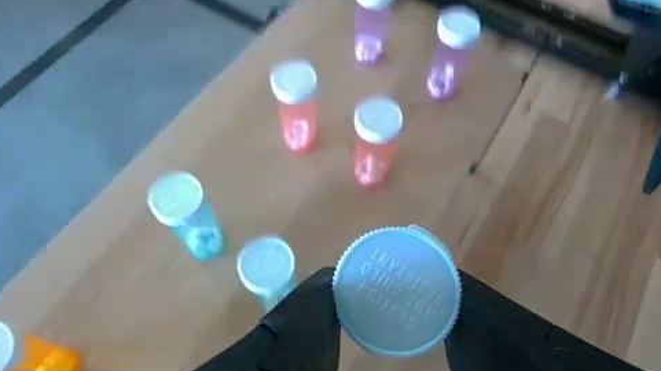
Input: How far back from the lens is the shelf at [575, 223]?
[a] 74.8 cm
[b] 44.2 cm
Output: [b] 44.2 cm
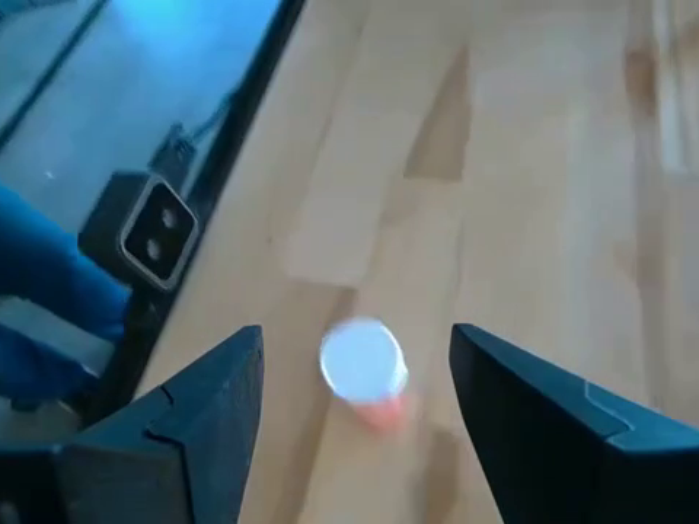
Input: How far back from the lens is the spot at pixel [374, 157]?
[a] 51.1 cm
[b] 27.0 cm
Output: [b] 27.0 cm
